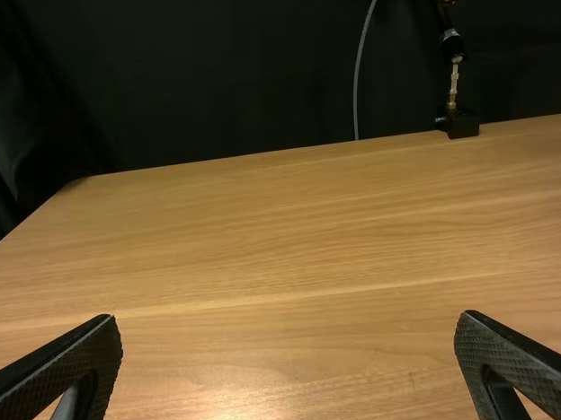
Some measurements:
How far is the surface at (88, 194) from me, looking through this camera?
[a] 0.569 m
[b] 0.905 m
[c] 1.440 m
[a]

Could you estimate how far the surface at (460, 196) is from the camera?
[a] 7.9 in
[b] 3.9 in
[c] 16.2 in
[c]

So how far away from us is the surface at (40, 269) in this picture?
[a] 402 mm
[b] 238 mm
[a]

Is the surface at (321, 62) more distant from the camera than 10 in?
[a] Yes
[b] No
[a]

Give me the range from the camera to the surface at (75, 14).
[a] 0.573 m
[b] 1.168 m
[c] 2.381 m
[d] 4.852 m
[a]

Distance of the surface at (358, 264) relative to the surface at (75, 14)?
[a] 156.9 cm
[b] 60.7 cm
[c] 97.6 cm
[b]

